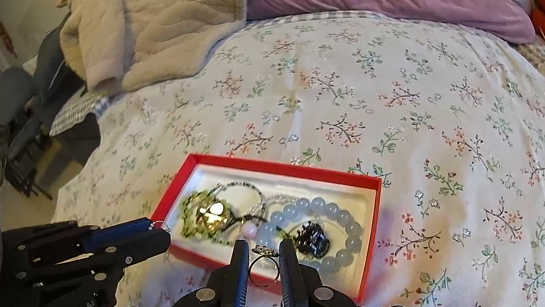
The dark charm is roughly 25 millimeters across.
The camera depth at the beige blanket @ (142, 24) is 544 millimeters.
The distance between the camera and the dark charm comes out to 172 millimeters.
